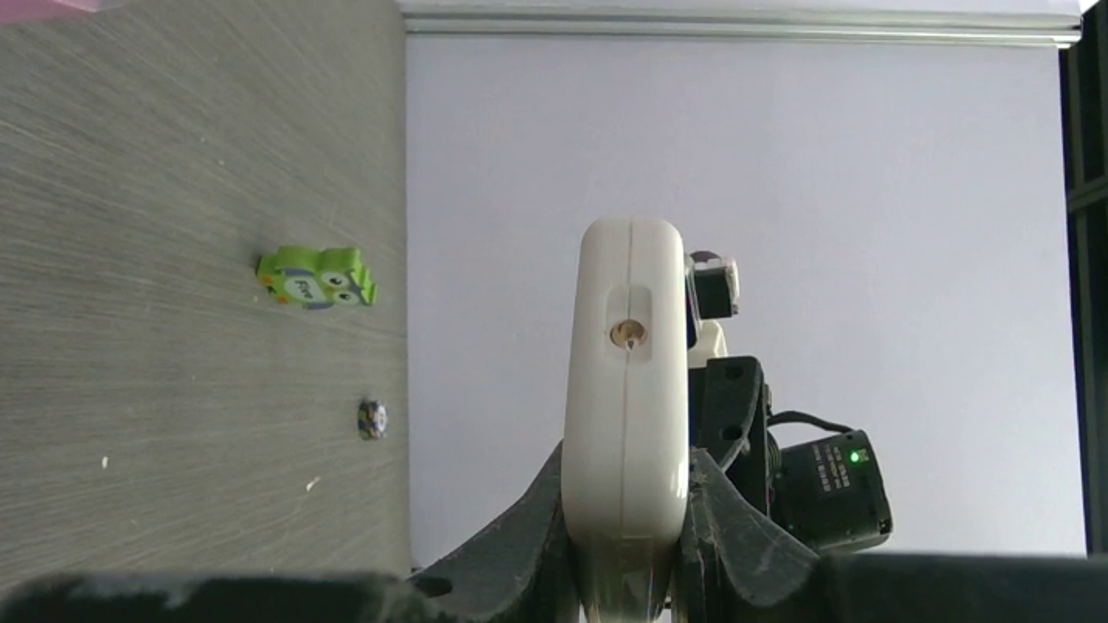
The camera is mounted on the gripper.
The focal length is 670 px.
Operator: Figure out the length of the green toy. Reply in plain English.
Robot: At its longest, the green toy measures roughly 76 millimeters.
